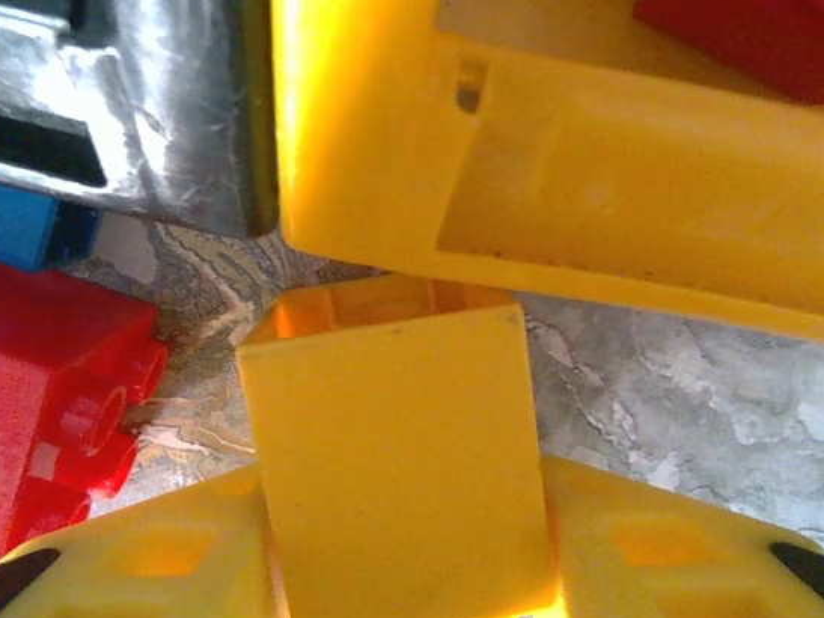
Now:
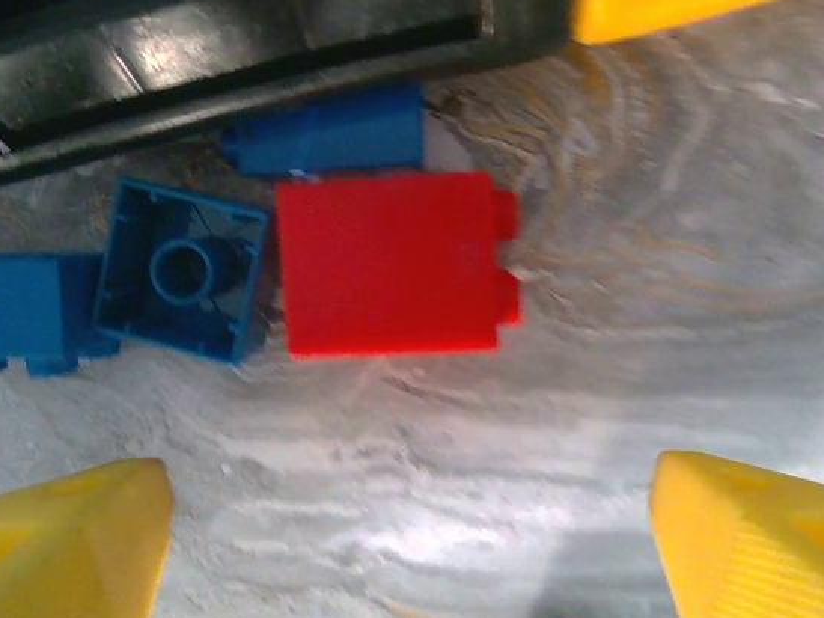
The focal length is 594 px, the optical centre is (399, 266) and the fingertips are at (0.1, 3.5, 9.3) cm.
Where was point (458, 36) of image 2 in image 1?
[66, 171]
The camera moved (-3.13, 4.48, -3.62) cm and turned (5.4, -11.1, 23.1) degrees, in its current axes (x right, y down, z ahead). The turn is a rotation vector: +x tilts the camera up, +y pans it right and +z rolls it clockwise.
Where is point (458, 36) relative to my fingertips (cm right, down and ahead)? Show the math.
Same point in image 1: (66, 171)
Lens distortion: small
With the camera's turn undone = (66, 171) rotated by (-5.4, 11.1, -23.1) degrees = (203, 336)
Parallax in y = 336 − 36 = 300 px
Pixels from centre = 336 − 266 = 70 px
Depth = (focal length × move down − pixels from centre × move ahead) ÷ parallax = (594 × 4.48 − 70 × (-3.62)) ÷ 300 = (2661.12 − (-253.4)) ÷ 300 = 2914.52 ÷ 300 = 9.7 cm
Right of the camera = (x − centre x) × depth ÷ focal length = (458 − 399) × 9.7 ÷ 594 = 1.0 cm
Down from the camera = (y − centre y) × depth ÷ focal length = (36 − 266) × 9.7 ÷ 594 = -3.8 cm
Offset = (right, down, depth) − fingertips = (1.0, -3.8, 9.7) − (0.1, 3.5, 9.3) = (0.9, -7.3, 0.4) cm
Between the fingers? no
